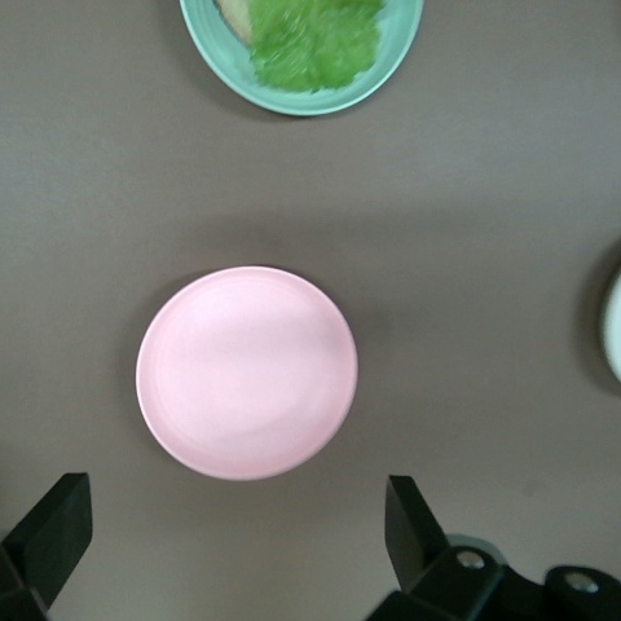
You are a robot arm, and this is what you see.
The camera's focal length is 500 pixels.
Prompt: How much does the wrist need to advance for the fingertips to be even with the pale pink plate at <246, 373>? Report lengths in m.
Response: ~0.307 meters

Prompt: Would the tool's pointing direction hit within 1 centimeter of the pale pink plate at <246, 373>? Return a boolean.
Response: false

